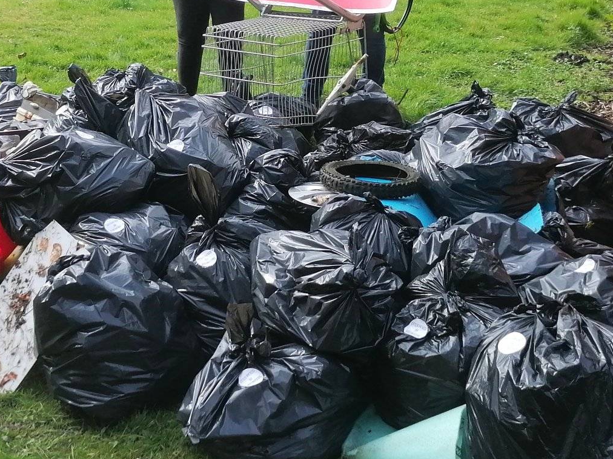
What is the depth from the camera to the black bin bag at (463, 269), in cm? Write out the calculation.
Opposite edges: (407, 293), (518, 293)
Actual size across the line of sight ≈ 35.1 cm
Size in pixels = 518 − 407 = 111 px
Focal length ≈ 830 px
Depth = focal length × actual size / size in pixels = 830 × 35.1 / 111 = 262.5 cm
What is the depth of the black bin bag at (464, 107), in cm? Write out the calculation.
Opposite edges: (415, 138), (486, 89)
Actual size across the line of sight ≈ 39.2 cm
Size in pixels = √((486 − 415)² + (138 − 89)²) = 86 px
Depth = focal length × actual size / size in pixels = 830 × 39.2 / 86 = 378.3 cm
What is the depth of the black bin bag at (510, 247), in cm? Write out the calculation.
Opposite edges: (455, 224), (570, 258)
Actual size across the line of sight ≈ 40.5 cm
Size in pixels = √((570 − 455)² + (258 − 224)²) = 120 px
Depth = focal length × actual size / size in pixels = 830 × 40.5 / 120 = 280.1 cm
